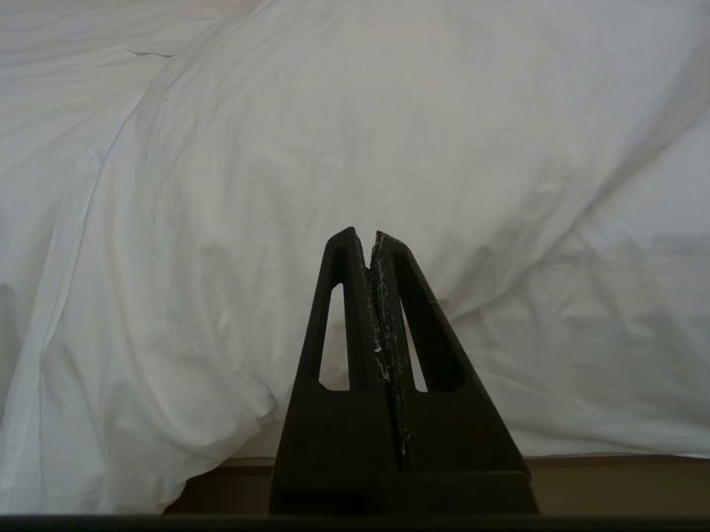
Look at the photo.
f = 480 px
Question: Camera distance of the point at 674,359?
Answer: Roughly 14.2 inches.

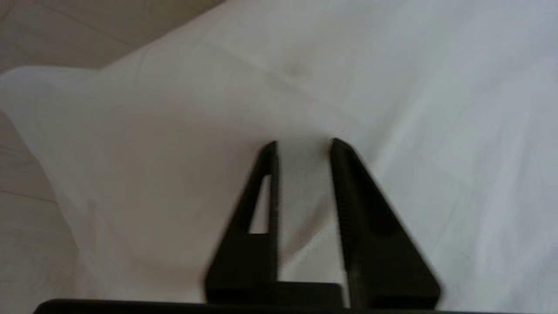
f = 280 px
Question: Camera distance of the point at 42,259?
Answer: Roughly 19.8 inches.

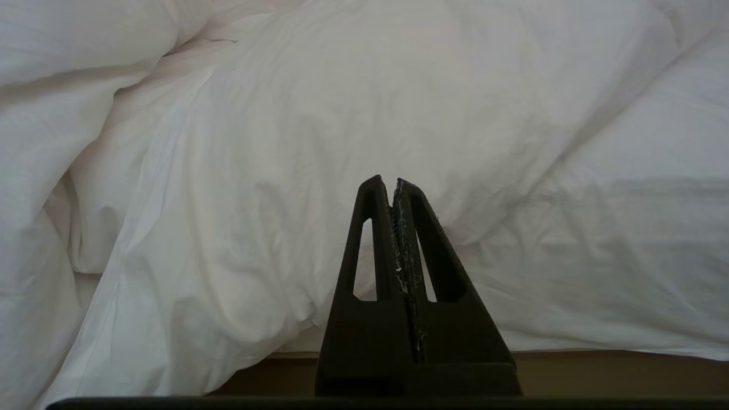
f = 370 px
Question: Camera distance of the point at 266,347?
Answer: Roughly 11.1 inches.

